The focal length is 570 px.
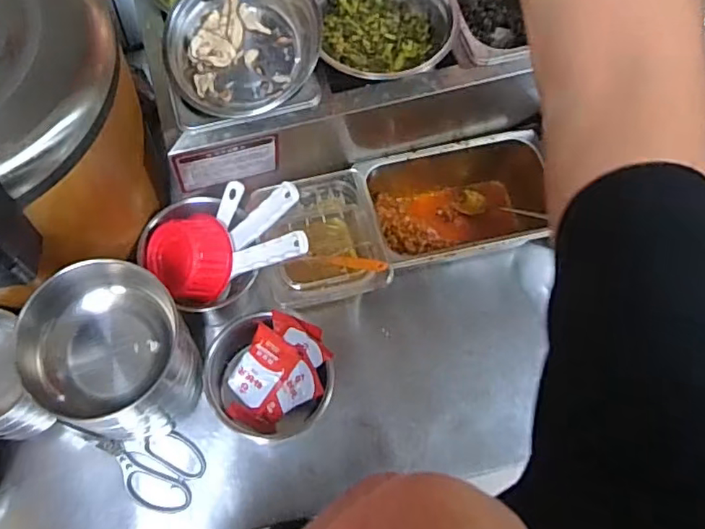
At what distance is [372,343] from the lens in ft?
2.642

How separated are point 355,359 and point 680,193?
55.8 centimetres

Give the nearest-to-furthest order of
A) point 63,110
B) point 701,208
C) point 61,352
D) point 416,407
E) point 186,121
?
point 701,208, point 63,110, point 61,352, point 186,121, point 416,407

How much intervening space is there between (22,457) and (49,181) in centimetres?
42.2

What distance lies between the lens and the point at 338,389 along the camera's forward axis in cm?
78.4

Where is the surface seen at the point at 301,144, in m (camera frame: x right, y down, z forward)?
(-0.072, -0.160, 0.774)

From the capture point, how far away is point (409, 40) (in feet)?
2.419

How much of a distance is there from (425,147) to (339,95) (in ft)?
0.590

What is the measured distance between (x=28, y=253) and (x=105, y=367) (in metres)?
0.176

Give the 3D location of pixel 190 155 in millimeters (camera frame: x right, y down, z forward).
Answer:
(-192, -128, 657)

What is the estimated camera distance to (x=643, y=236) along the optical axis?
0.293 meters

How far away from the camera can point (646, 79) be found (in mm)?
297

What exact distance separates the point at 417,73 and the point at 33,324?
0.519 meters

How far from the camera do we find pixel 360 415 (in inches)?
30.44

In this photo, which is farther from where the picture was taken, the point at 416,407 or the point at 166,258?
the point at 416,407

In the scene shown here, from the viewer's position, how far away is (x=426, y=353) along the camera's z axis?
32.23 inches

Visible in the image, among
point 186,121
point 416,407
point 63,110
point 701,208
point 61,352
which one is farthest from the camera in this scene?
point 416,407

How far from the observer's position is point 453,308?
32.77 inches

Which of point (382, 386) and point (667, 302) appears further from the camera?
point (382, 386)

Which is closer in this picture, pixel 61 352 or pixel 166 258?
pixel 61 352

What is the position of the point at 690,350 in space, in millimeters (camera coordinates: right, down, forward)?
(145, 38, 277)

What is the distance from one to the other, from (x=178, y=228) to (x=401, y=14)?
0.396m

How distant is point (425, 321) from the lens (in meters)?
0.836
